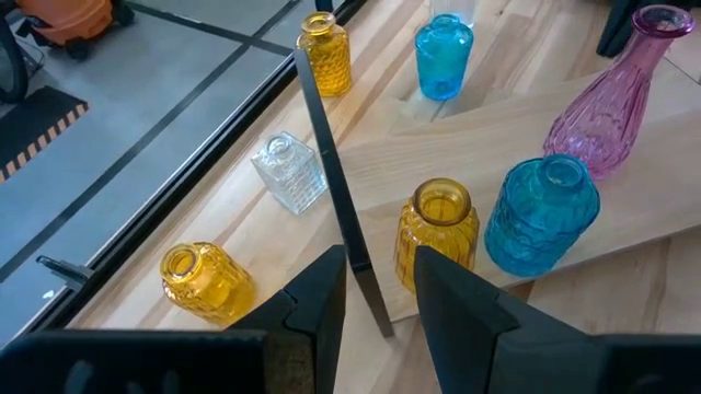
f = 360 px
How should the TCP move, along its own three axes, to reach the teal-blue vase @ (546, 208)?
right: 116 millimetres, then down: 29 millimetres, then forward: 120 millimetres
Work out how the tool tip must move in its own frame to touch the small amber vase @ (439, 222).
right: 43 millimetres, then down: 32 millimetres, then forward: 104 millimetres
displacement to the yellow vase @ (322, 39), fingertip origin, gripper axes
left: 50 millimetres, then up: 94 millimetres, then forward: 395 millimetres
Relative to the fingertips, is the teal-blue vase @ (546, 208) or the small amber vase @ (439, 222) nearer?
the small amber vase
